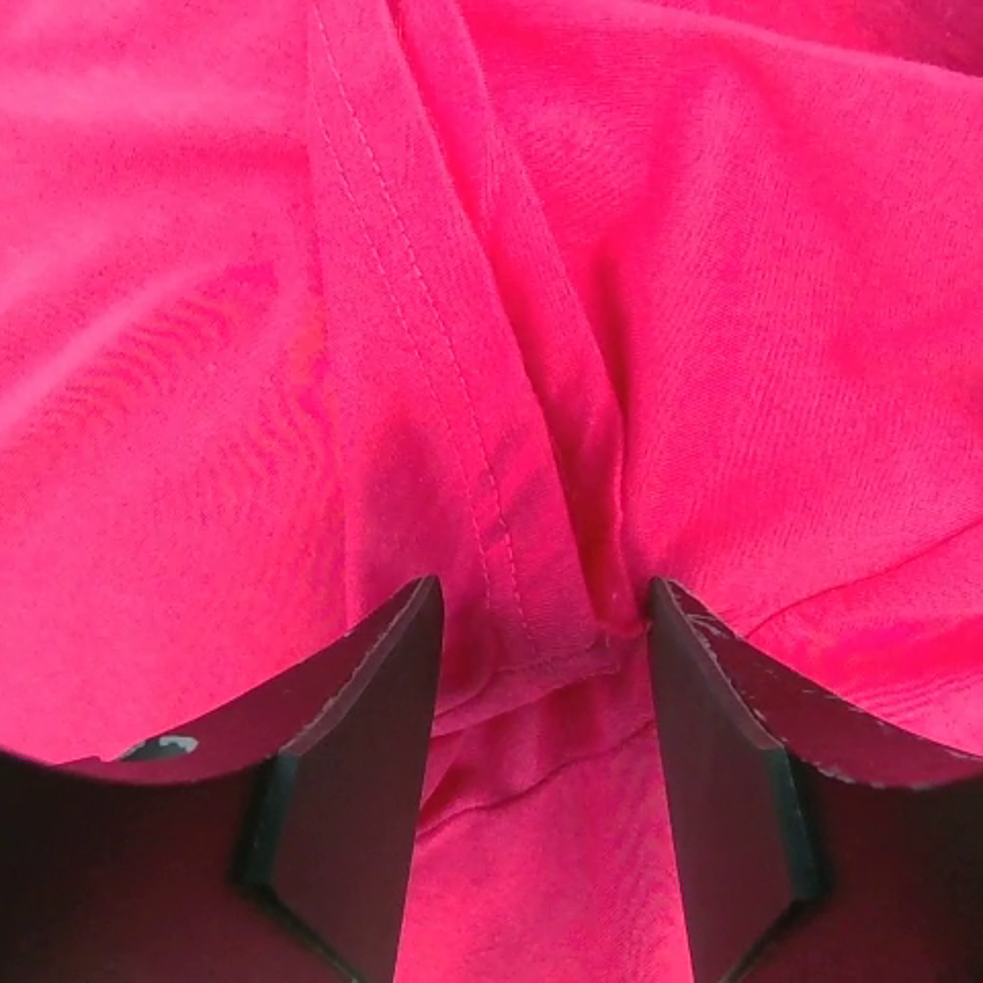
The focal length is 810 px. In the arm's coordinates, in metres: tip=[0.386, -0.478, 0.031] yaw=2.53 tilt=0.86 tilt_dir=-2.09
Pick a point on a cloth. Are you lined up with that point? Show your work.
Cloth: at (787, 308)
Spot straight below the gripper: (540, 596)
Error right in the picture ≈ 0.043 m
Error up in the picture ≈ 0.051 m
Picture right, in the arm's axes = (cos(yaw), sin(yaw)) = (cos(2.53), sin(2.53)) = (-0.819, 0.574)
Picture up, in the arm's axes = (-sin(yaw), cos(yaw)) = (-0.574, -0.819)
Move = error right × picture right + error up × picture up = 0.043 × (-0.819, 0.574) + 0.051 × (-0.574, -0.819) = (-0.064, -0.017) m
Target = tip + move = (0.386, -0.478) + (-0.064, -0.017) = (0.322, -0.495) m
Length of the move = √((-0.064)² + (-0.017)²) = 0.066 m
Lined up (within 0.02 m)? 0.066 ≥ 0.02, so no
